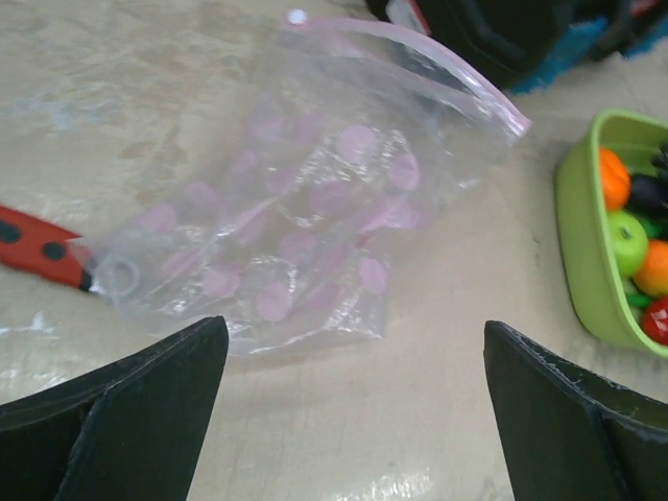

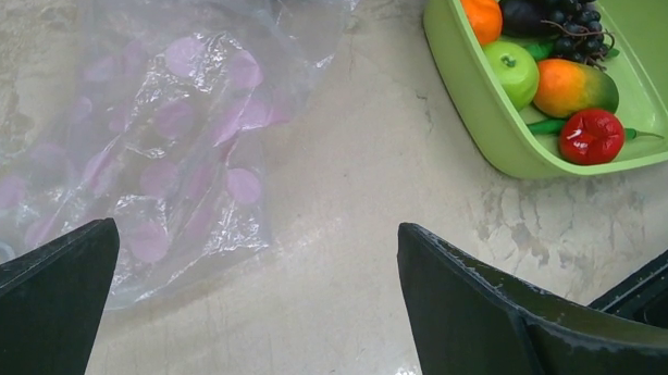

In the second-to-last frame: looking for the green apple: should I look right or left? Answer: right
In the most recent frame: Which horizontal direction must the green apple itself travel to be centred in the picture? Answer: left
